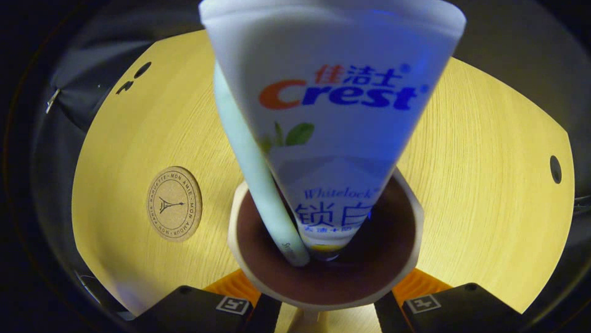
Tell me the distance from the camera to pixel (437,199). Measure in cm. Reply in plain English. It's about 15 centimeters away.
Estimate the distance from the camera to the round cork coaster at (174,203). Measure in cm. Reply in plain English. Its depth is about 19 centimeters.
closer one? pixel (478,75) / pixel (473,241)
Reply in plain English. Pixel (473,241), by the look of it.
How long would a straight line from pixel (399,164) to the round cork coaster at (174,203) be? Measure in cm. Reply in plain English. They're about 24 centimeters apart.
